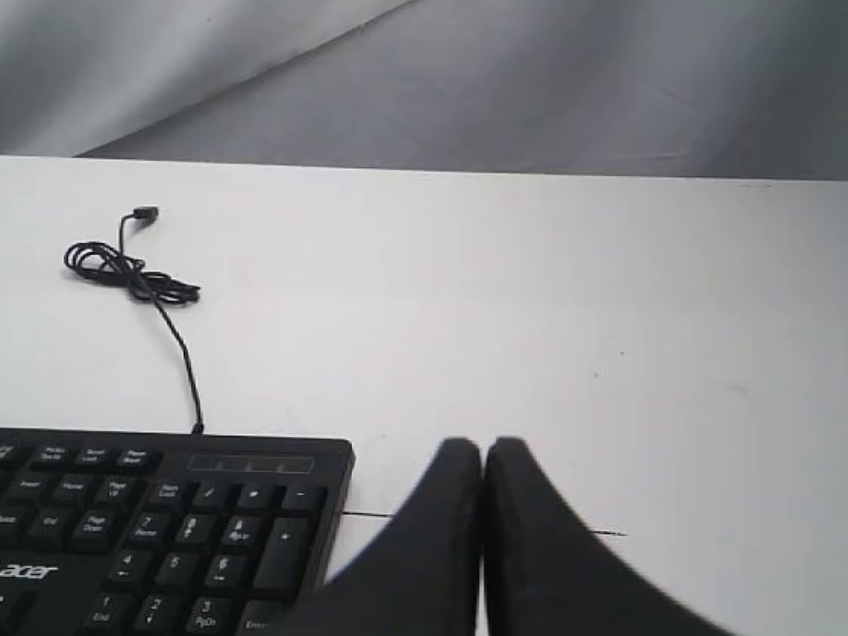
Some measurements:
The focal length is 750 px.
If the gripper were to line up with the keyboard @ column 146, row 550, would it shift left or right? left
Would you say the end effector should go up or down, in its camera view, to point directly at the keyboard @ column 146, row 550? down
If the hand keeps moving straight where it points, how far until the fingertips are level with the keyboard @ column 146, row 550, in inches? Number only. 6.0
